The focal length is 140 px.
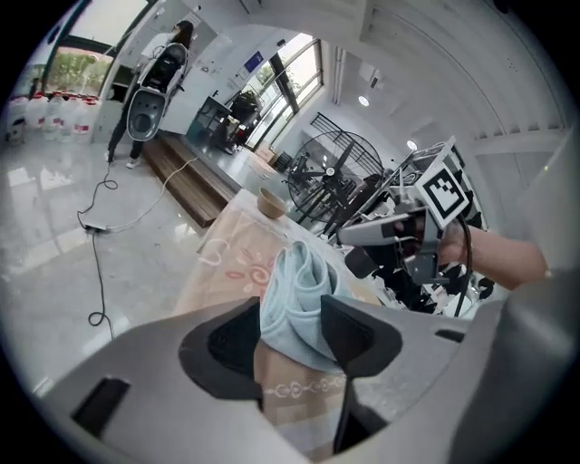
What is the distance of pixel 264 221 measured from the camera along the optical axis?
1.239 feet

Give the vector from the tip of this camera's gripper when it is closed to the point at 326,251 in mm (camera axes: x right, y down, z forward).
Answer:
(138, 36, 436)

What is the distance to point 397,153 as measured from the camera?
14.143 ft

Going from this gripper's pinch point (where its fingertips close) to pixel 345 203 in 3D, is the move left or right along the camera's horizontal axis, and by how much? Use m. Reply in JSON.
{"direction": "right", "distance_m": 0.416}

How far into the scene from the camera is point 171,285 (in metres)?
0.654

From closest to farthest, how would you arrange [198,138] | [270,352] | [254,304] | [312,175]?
[254,304]
[270,352]
[312,175]
[198,138]

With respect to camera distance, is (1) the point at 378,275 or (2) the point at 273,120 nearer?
(1) the point at 378,275

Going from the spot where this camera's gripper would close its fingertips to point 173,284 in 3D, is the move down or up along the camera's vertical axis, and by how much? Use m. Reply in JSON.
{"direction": "down", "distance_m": 0.288}

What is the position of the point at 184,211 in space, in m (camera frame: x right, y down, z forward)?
(-1.030, -0.174, 1.124)

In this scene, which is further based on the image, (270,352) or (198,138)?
(198,138)

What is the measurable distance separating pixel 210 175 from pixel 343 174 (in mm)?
1577

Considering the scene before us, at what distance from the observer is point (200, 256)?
0.168 metres

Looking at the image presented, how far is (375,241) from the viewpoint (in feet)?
0.549

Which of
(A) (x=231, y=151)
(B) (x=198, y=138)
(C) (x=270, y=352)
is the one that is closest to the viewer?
(C) (x=270, y=352)

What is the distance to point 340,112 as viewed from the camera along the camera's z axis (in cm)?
490.8

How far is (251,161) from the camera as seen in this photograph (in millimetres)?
3333

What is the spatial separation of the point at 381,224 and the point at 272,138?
623.8cm

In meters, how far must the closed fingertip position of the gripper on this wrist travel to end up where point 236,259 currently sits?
0.140

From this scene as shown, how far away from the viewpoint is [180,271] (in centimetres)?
75.8

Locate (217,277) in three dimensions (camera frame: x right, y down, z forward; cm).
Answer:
(-9.8, 6.4, 16.4)

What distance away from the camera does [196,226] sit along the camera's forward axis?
1.121 metres

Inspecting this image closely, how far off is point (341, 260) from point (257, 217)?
1.377 feet

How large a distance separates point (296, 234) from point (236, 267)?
0.969ft

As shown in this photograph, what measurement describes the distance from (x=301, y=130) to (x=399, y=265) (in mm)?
6705

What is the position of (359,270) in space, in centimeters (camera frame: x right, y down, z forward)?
(29.8, 17.9, 54.8)

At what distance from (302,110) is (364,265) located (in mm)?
6799

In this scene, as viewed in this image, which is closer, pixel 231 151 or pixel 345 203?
pixel 345 203
